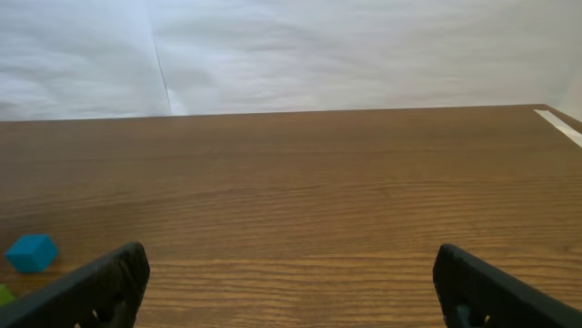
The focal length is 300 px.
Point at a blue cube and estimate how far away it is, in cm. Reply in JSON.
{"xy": [32, 253], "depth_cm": 29.8}
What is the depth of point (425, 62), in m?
0.597
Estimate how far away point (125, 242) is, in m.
0.342
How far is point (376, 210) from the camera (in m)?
0.375
